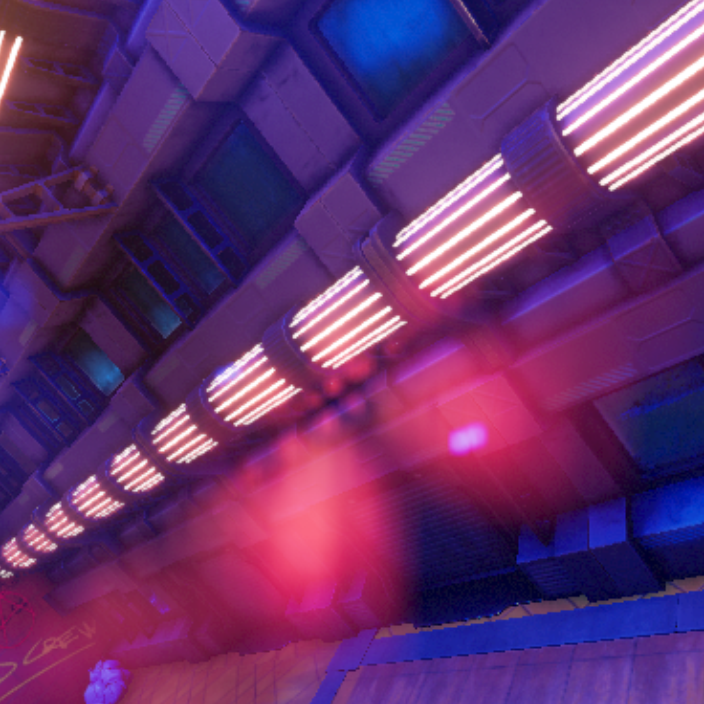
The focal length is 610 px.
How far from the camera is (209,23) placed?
575 centimetres

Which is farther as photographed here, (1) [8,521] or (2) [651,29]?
(1) [8,521]

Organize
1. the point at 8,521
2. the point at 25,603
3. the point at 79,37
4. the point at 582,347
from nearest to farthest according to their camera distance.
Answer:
the point at 582,347 < the point at 79,37 < the point at 8,521 < the point at 25,603

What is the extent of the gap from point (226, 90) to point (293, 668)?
29.3 ft

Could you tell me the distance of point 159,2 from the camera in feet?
20.8

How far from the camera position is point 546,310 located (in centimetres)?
605

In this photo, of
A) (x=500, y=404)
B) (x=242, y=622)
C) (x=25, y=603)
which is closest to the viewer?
(x=500, y=404)

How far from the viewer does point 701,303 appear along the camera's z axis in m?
5.13

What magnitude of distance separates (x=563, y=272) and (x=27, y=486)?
11.6 meters

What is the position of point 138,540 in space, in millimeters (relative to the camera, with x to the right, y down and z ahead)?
(-4473, 3972, 12341)

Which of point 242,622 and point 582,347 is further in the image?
point 242,622

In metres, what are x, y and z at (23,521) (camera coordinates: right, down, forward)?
(-7.77, 4.04, 13.89)

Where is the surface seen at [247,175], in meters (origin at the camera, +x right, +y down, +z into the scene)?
(-1.24, -2.04, 7.36)

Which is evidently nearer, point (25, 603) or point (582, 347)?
point (582, 347)

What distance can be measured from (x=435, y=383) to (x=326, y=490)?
2450 mm

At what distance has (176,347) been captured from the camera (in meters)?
8.40

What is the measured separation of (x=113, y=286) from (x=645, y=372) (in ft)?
24.1

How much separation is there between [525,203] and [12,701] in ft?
54.6

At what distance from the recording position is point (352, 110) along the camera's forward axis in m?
6.24

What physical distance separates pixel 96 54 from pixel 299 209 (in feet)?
9.59

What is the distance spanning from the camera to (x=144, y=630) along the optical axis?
566 inches

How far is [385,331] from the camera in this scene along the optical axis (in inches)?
245

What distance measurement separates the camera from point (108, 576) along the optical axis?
13.0m
